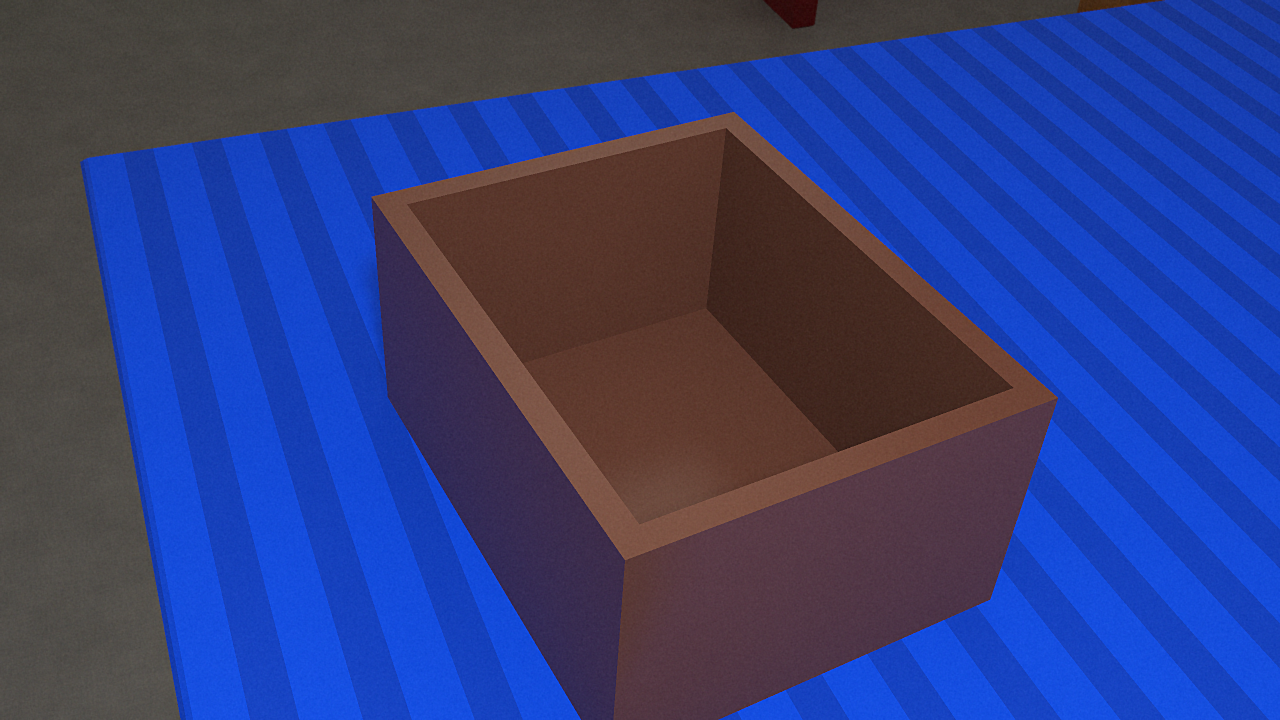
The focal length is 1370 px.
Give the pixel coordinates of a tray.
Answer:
(692,397)

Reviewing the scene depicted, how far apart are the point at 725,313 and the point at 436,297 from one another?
8.7 cm

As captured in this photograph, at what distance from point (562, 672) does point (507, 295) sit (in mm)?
83

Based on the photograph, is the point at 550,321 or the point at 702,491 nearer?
the point at 702,491

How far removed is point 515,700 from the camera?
229mm

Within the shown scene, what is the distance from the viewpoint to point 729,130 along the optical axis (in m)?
0.279

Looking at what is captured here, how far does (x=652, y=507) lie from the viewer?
261 millimetres

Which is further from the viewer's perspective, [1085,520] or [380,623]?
[1085,520]

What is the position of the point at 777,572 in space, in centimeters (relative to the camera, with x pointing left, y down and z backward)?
(-2.1, 3.3, -21.0)

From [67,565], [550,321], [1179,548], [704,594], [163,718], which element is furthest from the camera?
[67,565]

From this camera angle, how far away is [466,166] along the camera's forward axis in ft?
1.165

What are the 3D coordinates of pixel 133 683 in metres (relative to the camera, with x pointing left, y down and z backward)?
(0.444, 0.284, -1.201)

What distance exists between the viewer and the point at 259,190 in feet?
1.119

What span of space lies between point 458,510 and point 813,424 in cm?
7.5

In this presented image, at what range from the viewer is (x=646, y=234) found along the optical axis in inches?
11.28

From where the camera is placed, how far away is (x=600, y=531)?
194 millimetres

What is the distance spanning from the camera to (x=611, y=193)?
0.275m
